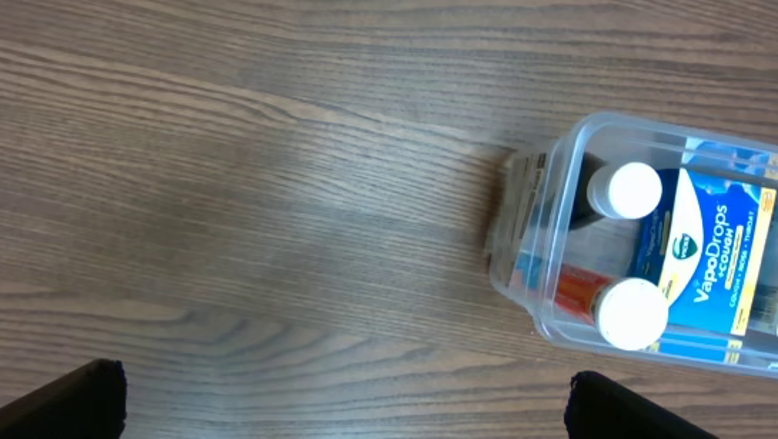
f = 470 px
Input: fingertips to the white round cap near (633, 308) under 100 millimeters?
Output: no
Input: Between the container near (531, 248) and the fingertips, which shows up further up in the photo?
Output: The container near (531, 248) is further up in the photo.
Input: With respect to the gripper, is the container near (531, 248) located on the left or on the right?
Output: Right for the container near (531, 248).
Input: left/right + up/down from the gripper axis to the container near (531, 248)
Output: The in-plane displacement from the gripper axis to the container near (531, 248) amounts to 112 millimeters right and 62 millimeters down.
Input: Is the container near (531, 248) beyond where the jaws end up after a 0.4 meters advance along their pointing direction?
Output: no
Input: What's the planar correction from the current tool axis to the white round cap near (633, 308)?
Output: The gripper should go 136 millimeters right and 58 millimeters down.
